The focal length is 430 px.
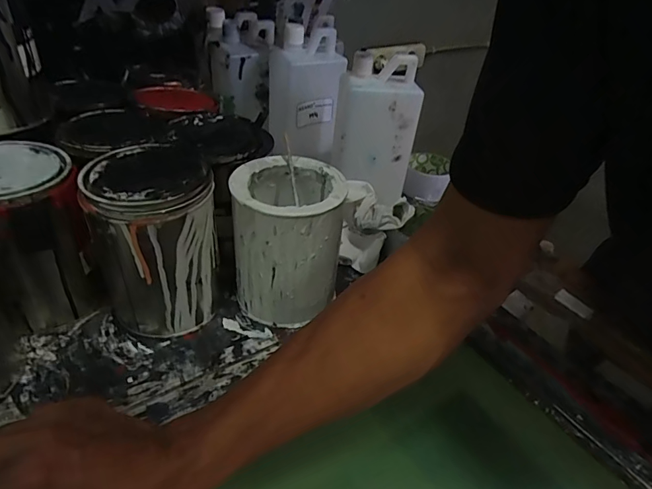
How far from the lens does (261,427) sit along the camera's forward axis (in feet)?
0.92

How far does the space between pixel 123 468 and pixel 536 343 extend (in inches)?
14.49

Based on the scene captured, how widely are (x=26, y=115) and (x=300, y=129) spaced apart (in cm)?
32.3

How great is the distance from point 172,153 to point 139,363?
19.6 centimetres

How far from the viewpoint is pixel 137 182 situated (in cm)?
34.2

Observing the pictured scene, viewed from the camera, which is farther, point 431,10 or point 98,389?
point 431,10

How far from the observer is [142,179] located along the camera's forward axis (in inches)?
13.61

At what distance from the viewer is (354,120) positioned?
0.51m

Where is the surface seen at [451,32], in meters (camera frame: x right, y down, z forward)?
(0.328, -0.556, 1.118)

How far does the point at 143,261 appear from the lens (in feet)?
1.18

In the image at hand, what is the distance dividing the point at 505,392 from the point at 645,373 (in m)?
0.19

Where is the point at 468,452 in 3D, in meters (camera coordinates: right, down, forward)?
(0.119, 0.174, 0.359)

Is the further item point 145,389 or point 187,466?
point 145,389

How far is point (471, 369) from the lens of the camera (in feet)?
1.36

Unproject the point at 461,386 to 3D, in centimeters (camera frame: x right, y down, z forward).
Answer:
(12.7, 13.3, 40.2)

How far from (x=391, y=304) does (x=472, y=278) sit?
0.06 m

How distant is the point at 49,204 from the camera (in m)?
0.35

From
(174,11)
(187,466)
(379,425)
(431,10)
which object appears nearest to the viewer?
(187,466)

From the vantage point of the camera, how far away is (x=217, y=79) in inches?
23.85

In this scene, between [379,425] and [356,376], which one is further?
[379,425]

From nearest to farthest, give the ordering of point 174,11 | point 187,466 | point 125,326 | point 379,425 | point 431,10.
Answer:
point 187,466 → point 379,425 → point 125,326 → point 174,11 → point 431,10

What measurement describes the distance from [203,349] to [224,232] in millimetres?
124

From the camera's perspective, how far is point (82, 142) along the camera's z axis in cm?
40.7
